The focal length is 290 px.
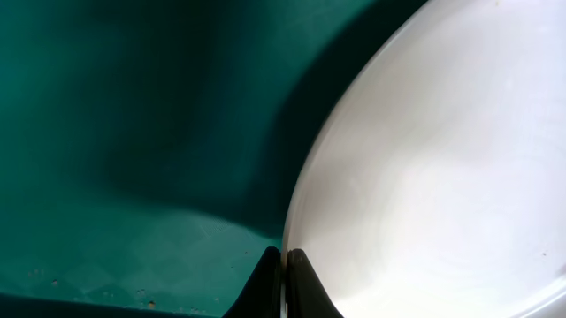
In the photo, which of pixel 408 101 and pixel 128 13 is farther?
pixel 408 101

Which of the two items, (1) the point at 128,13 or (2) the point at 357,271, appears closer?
(1) the point at 128,13

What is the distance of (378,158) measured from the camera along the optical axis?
0.098m

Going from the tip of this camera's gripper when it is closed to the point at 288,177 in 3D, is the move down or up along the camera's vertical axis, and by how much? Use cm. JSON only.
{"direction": "up", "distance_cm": 2.8}

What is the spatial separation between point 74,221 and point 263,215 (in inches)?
2.33

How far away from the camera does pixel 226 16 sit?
7.4 centimetres

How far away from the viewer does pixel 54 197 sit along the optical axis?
0.085 metres

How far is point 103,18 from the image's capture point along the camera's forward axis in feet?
0.226

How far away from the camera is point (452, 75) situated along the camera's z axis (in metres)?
0.093

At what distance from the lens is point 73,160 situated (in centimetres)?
8.1

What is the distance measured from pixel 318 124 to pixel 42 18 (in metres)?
0.076

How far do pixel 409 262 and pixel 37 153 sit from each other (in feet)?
0.432

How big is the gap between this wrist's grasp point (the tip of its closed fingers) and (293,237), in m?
0.010

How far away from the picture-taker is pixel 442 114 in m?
0.096

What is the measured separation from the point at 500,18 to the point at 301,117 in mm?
70

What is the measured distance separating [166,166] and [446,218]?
0.340 feet

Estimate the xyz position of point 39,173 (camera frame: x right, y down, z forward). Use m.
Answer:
(-0.070, 0.004, 0.081)

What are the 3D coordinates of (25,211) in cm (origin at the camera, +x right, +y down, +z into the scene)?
(-7.7, 1.5, 8.5)

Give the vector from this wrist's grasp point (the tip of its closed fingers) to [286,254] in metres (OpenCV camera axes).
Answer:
(0.002, 0.000, 0.005)

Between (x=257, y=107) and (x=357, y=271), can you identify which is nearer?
(x=257, y=107)

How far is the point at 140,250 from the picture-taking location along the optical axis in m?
0.097

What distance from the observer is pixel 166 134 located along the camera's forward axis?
3.28 inches

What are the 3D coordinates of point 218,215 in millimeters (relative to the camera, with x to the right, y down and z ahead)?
(-22, 19, 97)

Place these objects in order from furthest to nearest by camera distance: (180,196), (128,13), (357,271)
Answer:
(357,271), (180,196), (128,13)

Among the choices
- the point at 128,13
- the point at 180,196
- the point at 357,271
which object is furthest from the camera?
the point at 357,271

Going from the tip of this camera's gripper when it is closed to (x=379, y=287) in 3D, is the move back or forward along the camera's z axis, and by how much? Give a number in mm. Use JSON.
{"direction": "forward", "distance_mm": 22}

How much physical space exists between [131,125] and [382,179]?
8.2cm
